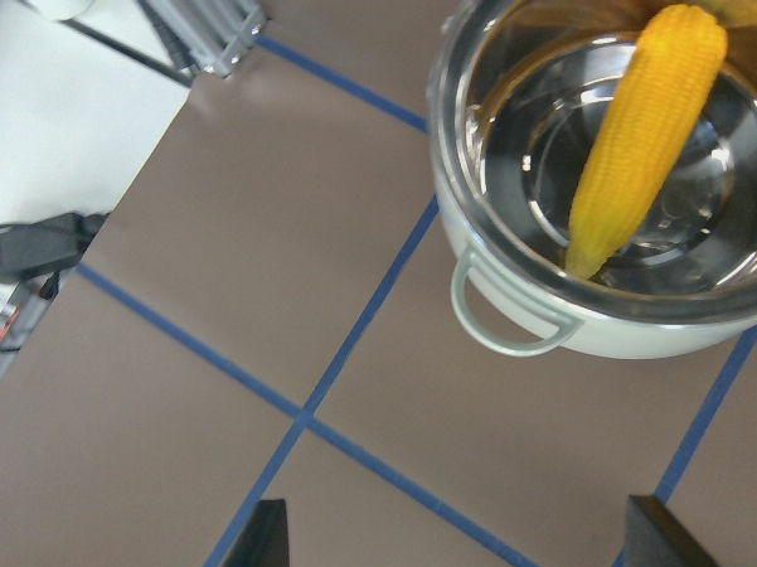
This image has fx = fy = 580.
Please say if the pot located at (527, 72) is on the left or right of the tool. The answer is right.
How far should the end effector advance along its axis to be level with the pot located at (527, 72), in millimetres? Around 243 mm to go.
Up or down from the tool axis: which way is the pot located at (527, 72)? Shift up.
